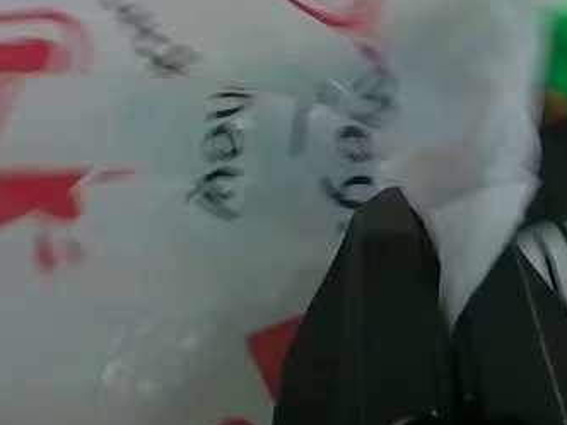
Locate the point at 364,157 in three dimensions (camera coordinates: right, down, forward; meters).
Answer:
(0.014, -0.009, 0.113)

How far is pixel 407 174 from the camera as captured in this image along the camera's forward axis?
8.5 cm

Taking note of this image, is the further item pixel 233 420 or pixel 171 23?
pixel 171 23

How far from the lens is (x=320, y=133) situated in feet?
0.39

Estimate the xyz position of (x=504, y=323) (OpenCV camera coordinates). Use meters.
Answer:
(0.022, 0.011, 0.065)

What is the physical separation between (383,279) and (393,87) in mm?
61

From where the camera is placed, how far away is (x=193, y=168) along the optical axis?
0.11 metres

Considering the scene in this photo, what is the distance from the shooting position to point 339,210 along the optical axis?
10.8 centimetres

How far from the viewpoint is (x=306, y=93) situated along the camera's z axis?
124mm

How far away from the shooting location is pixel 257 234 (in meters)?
0.11

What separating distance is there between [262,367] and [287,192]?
2.9 cm

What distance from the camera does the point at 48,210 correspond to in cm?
10.5

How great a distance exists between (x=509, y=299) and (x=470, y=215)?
0.50 inches

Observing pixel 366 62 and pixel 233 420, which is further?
pixel 366 62

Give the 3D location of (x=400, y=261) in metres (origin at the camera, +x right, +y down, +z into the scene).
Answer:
(0.012, 0.005, 0.071)

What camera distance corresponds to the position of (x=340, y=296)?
0.07 metres

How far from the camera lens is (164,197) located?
4.31 inches

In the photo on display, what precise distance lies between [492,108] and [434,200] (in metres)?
0.03
